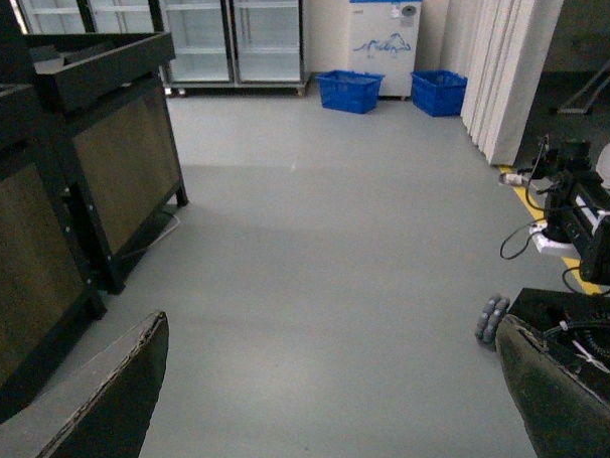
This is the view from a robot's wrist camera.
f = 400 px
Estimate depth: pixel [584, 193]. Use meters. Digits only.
0.783
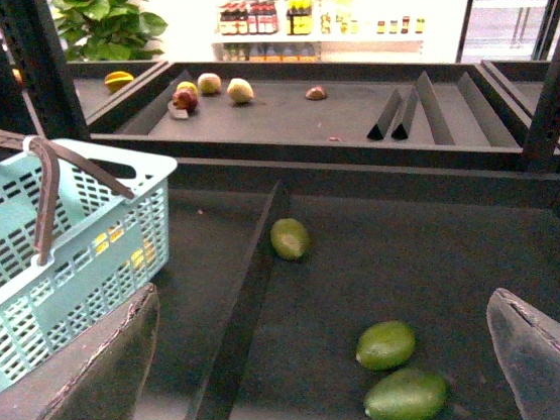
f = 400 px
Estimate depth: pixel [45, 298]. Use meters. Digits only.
0.455
